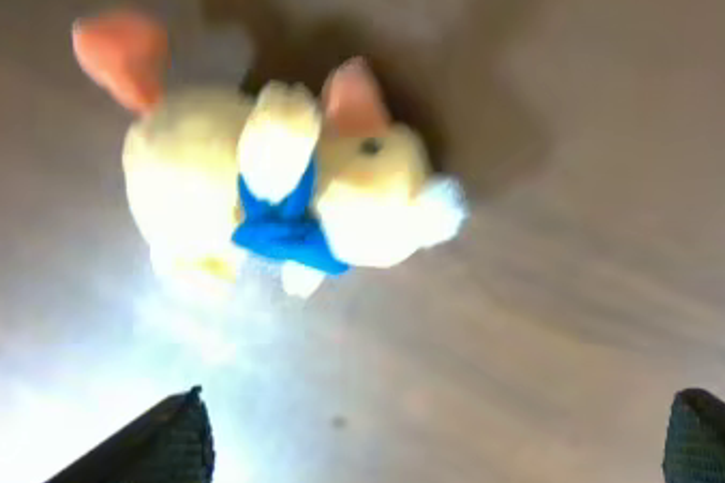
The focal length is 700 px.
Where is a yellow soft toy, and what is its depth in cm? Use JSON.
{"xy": [282, 179], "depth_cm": 21.7}
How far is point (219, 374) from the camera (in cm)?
35.1
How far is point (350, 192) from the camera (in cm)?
23.0
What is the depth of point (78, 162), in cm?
34.4
